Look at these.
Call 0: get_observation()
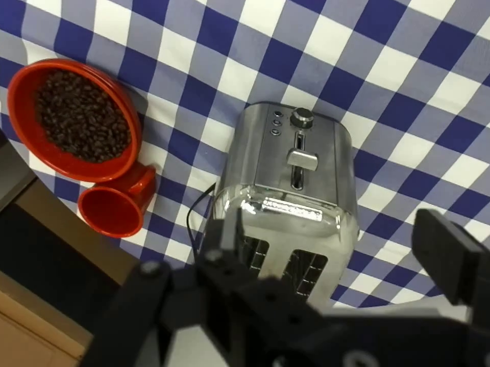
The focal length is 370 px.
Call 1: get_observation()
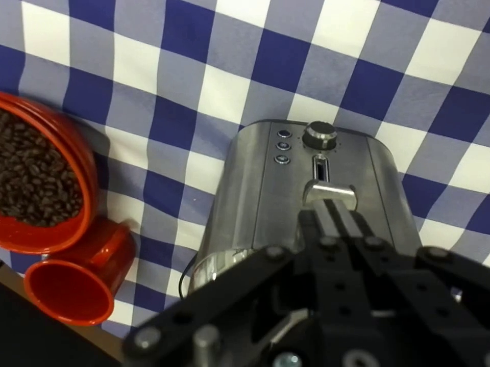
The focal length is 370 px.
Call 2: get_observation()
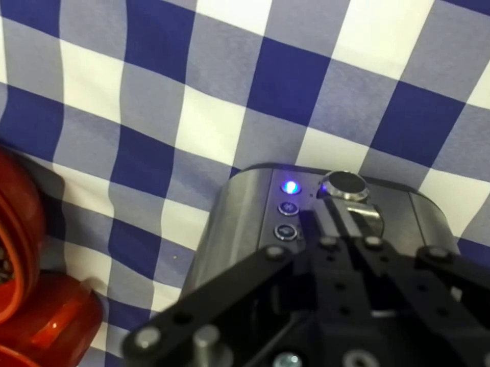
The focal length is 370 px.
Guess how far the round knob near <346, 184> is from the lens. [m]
Maybe 0.181 meters.

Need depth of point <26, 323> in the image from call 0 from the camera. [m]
0.826 meters or so.

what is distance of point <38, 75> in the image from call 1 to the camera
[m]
Somewhere near 0.345 meters.

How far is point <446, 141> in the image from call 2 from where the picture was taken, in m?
Depth: 0.215 meters.

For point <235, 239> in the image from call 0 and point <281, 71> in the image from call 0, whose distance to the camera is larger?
Point <281, 71> in the image from call 0 lies farther out.

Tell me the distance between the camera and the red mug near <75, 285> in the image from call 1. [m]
Roughly 0.409 meters from the viewpoint.

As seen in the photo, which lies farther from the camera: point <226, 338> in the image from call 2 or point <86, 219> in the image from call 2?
It would be point <86, 219> in the image from call 2.

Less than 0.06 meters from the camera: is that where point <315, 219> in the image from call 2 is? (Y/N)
N

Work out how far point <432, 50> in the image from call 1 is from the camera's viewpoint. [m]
About 0.284 meters.

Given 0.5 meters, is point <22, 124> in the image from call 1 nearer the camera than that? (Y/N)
Y

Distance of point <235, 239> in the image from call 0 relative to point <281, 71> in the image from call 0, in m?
approx 0.344 meters

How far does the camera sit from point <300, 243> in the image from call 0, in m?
Somewhere near 0.336 meters.

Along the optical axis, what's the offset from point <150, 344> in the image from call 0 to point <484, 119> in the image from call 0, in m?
Point <484, 119> in the image from call 0 sits 0.346 meters further back.

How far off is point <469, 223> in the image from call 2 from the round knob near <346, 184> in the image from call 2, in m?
roughly 0.114 meters

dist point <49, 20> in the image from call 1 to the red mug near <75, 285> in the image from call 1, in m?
roughly 0.263 meters

